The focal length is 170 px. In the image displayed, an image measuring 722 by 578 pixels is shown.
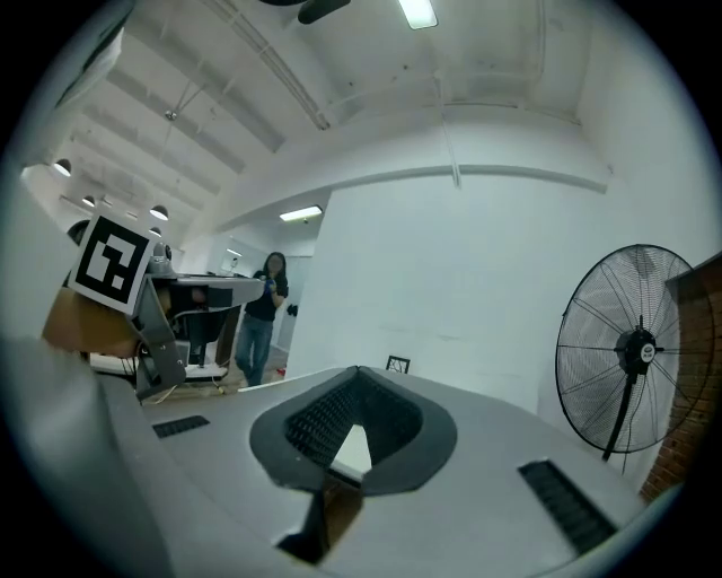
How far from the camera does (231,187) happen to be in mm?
3208

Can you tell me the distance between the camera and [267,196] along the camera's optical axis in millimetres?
2000

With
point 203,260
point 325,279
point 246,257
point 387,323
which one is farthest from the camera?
point 246,257

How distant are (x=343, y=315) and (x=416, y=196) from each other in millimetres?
980

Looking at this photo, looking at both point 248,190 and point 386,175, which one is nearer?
point 386,175

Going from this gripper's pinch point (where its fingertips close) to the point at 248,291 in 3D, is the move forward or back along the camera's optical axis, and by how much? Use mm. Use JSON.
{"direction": "forward", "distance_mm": 70}

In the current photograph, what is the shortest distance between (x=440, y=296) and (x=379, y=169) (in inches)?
45.58

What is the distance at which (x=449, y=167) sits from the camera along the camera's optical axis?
3.425 ft

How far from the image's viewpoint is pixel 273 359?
2.893 m

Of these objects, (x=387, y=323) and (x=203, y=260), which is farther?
(x=203, y=260)

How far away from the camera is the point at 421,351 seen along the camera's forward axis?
814 millimetres

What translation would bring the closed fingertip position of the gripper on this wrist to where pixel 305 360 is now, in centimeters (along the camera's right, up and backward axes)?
(-36.8, -45.5, -95.8)

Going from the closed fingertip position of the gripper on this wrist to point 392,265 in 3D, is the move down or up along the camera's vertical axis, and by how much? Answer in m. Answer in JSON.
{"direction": "up", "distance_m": 0.173}

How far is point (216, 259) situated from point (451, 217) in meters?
4.704

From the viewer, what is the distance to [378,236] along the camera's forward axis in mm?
1141

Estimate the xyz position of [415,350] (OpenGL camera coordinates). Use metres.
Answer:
(0.284, -0.338, -0.827)

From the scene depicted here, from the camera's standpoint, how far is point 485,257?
2.696ft

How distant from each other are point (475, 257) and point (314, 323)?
108.7cm

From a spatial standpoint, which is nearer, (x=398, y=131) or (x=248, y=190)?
(x=398, y=131)

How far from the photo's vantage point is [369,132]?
61.44 inches

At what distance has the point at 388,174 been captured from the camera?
1255mm

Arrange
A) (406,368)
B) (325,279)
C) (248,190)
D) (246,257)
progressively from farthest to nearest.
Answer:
(246,257)
(248,190)
(325,279)
(406,368)

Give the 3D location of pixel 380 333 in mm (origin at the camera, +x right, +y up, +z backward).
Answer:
(112, -270, -928)

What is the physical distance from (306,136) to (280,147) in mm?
701

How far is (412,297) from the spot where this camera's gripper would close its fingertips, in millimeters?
868

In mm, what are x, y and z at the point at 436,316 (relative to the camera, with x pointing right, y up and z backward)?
(394, -164, -841)

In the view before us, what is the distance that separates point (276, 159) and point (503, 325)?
369.7cm
